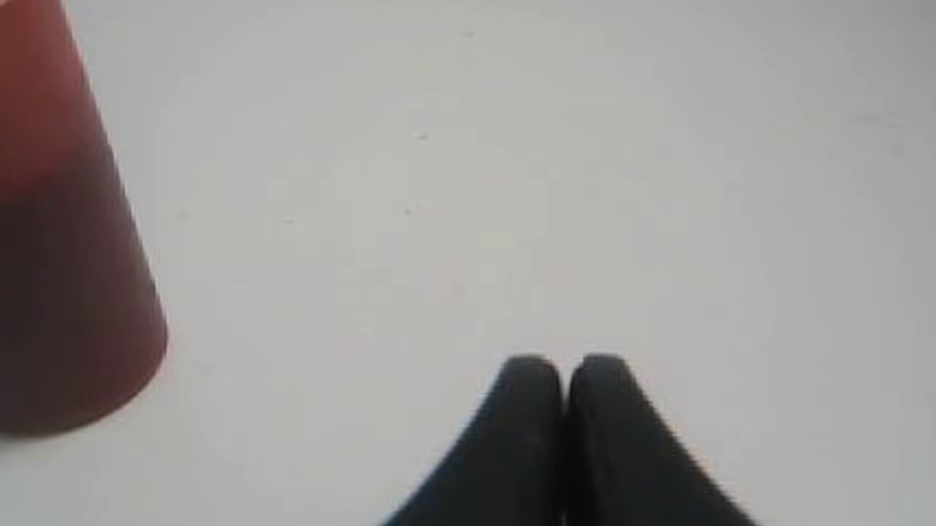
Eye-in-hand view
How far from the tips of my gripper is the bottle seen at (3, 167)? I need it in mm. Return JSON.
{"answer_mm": 253}
